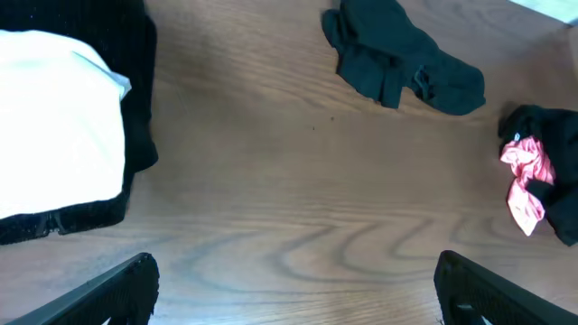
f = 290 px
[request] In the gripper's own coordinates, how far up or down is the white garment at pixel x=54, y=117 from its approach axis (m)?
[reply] up: 0.004m
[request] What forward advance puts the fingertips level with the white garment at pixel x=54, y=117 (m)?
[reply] about 0.149m
